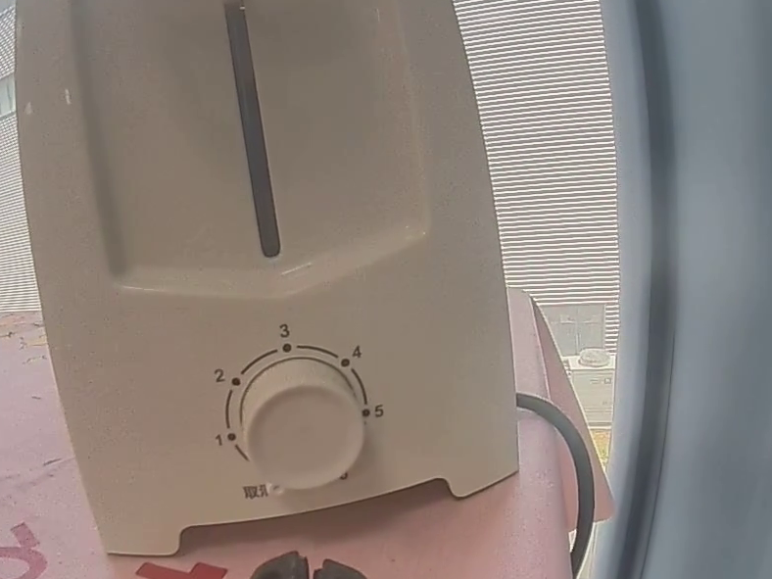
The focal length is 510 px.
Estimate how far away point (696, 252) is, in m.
0.42
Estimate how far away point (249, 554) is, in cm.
13.5
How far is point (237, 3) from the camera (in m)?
0.11
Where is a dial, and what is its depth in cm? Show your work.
Position in the image: (299, 416)
Edge pixels: (295, 358), (306, 488)
Size in the image = √((306 − 295)² + (488 − 358)²) = 130 px
Actual size ≈ 3.2 cm
Distance from the camera = focal length × actual size / size in the image = 510 × 3.2 / 130 = 12.6 cm
